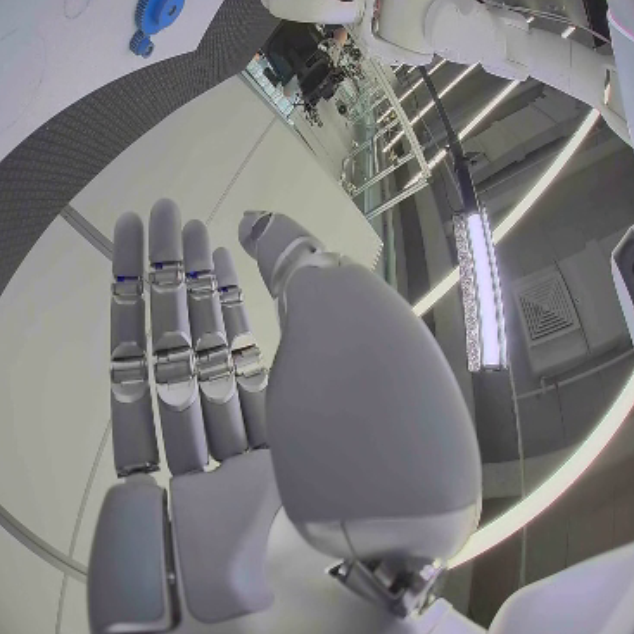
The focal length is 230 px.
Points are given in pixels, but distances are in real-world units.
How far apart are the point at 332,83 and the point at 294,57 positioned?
1.422ft

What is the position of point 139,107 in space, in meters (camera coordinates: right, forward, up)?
(-0.265, 0.233, 0.258)

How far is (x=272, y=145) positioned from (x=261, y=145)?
6.9 cm

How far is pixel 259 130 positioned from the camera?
1194mm

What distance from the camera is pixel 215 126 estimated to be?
39.66 inches

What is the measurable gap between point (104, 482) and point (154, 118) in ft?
4.509

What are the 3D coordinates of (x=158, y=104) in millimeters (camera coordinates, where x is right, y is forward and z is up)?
(-269, 280, 299)

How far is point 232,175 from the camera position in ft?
3.720

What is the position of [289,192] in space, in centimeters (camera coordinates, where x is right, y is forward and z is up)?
(-16.5, 138.3, 62.6)

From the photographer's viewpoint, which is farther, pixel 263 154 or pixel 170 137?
pixel 263 154

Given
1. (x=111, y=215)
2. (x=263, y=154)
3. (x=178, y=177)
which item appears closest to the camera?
(x=111, y=215)

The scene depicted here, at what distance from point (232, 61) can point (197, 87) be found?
0.131 meters

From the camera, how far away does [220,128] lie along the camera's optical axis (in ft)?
3.379

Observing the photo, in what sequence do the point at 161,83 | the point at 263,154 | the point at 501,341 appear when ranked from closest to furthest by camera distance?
the point at 161,83, the point at 501,341, the point at 263,154

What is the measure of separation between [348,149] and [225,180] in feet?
10.704

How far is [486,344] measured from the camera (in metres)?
0.553

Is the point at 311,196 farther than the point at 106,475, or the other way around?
the point at 311,196

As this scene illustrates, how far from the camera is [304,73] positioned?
151.7 centimetres

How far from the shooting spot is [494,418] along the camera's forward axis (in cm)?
200.9

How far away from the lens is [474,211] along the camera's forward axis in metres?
0.608

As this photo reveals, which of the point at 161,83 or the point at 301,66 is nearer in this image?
the point at 161,83

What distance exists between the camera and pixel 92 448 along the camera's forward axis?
28.87 inches

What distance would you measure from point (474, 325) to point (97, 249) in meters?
1.302
